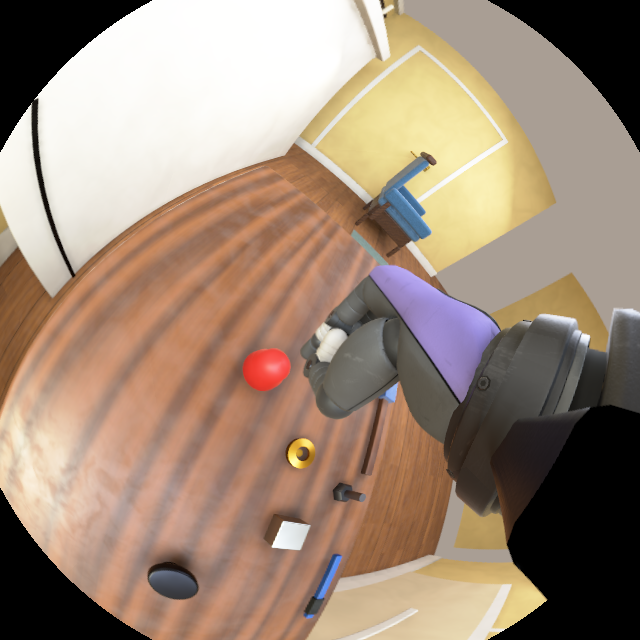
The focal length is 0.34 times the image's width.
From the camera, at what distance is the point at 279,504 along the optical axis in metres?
0.213

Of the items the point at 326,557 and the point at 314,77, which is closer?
the point at 326,557

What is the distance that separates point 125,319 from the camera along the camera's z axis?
18.8cm

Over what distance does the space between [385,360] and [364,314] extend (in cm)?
6.6

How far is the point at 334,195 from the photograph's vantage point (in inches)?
101.61

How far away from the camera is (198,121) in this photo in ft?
2.312

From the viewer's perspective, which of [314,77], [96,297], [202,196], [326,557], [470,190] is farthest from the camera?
[470,190]

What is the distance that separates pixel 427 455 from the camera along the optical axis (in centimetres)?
177.6

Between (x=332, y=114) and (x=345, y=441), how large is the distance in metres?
3.784

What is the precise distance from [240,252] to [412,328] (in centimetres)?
32.8

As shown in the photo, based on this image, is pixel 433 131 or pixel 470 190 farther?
pixel 470 190

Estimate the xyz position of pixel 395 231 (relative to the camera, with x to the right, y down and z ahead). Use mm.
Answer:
(941, -1104, 2450)

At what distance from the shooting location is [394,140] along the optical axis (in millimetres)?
2284

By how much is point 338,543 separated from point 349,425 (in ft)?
0.726

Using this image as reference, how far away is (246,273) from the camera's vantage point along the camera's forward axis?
1.063 ft

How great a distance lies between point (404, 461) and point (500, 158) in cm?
412.5

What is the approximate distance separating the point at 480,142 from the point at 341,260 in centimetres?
353.7

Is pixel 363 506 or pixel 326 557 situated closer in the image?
pixel 326 557

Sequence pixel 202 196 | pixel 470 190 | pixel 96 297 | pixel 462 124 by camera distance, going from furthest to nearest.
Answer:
pixel 470 190, pixel 462 124, pixel 202 196, pixel 96 297

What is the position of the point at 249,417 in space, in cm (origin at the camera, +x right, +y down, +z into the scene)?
(-8.9, 12.3, 24.6)

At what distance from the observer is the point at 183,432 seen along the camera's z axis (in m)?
0.189

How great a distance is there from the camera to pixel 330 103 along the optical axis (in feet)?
6.818

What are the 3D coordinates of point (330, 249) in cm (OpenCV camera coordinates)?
(2.4, -16.3, 48.6)
